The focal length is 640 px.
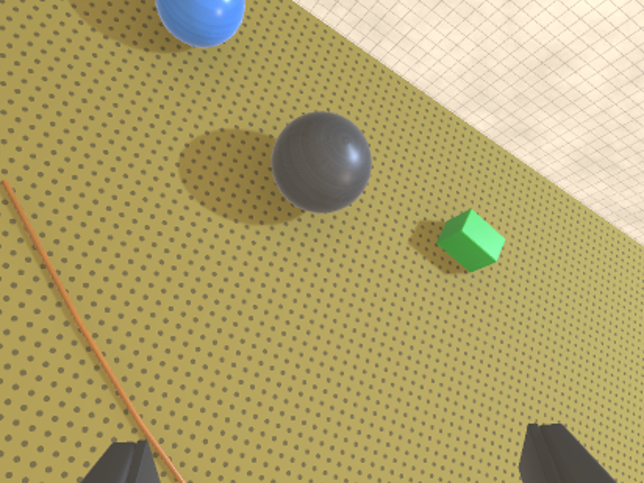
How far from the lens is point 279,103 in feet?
1.552

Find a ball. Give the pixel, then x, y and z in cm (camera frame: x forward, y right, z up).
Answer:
[321,161], at (39.9, 0.0, 4.8)

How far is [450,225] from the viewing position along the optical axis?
501 mm

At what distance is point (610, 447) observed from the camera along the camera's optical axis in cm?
52.8

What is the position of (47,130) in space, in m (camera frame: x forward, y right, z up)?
(0.387, -0.159, 0.064)

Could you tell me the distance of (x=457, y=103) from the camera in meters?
0.700

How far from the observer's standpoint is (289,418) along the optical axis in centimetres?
40.0

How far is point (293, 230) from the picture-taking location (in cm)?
44.5

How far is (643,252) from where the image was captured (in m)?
0.634

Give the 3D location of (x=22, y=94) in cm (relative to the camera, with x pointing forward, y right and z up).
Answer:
(38.6, -17.2, 8.4)

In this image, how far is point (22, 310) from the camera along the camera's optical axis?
0.349 metres

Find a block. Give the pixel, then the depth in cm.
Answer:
[471, 241], 48.2 cm
